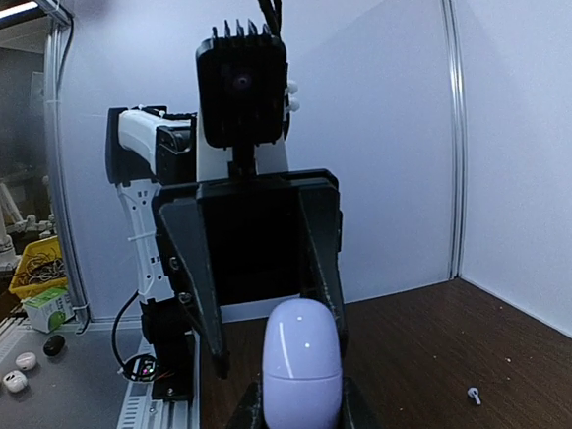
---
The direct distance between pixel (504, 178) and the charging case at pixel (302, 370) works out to 82.5 cm.
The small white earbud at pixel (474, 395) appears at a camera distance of 39.7 cm.
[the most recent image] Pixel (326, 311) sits 8.4 cm from the camera.
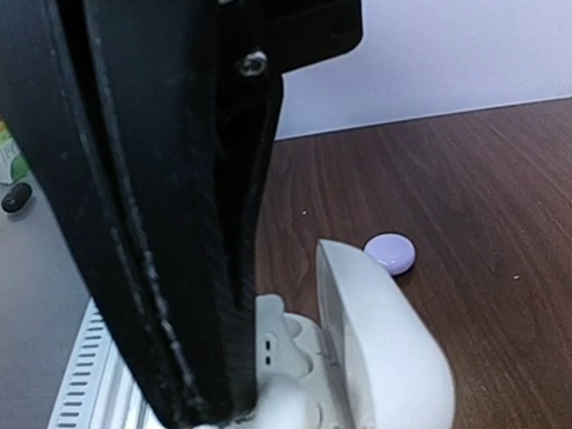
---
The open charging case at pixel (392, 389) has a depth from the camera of 6.5 cm.
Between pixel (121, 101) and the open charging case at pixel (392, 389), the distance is 5.4 cm.
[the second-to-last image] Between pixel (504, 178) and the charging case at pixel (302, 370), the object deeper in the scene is pixel (504, 178).
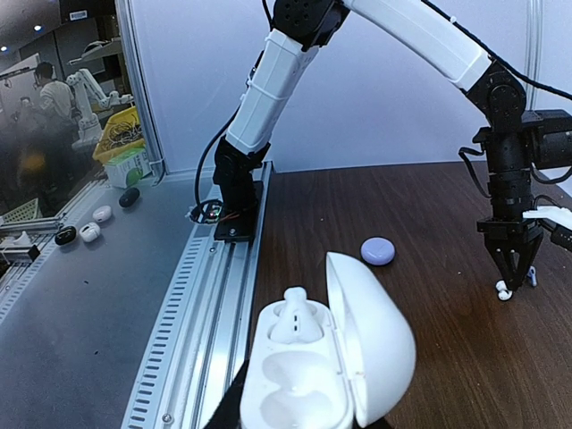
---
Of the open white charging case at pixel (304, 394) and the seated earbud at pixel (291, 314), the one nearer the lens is the open white charging case.
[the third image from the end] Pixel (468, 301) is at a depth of 70.6 cm.
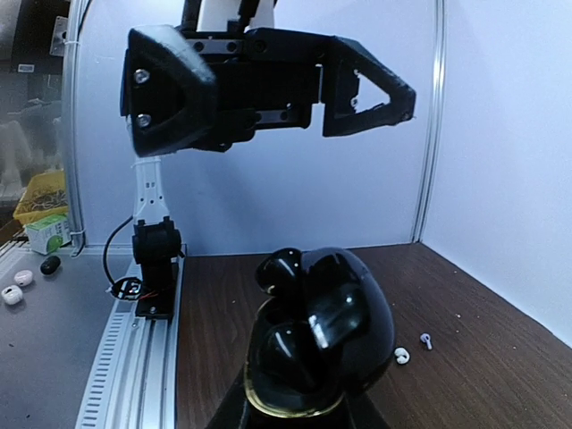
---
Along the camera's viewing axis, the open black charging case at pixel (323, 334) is 7.0 cm out.
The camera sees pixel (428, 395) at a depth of 34.3 cm.
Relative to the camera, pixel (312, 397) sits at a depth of 6.4 cm.
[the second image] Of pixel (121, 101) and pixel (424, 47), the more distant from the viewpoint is pixel (424, 47).
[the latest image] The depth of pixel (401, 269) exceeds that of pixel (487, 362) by 32.5 cm.
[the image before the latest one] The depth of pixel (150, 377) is 28.6 cm.
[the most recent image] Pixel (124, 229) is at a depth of 70.0 cm.
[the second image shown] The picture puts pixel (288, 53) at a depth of 10.6 cm.
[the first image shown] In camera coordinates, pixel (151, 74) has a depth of 64.3 cm.
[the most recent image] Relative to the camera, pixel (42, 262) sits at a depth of 57.0 cm.
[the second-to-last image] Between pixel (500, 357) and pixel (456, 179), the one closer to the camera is pixel (500, 357).
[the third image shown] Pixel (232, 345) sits 32.4 cm from the camera.
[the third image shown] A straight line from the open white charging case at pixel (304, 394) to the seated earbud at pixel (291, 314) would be 2.5 cm long.
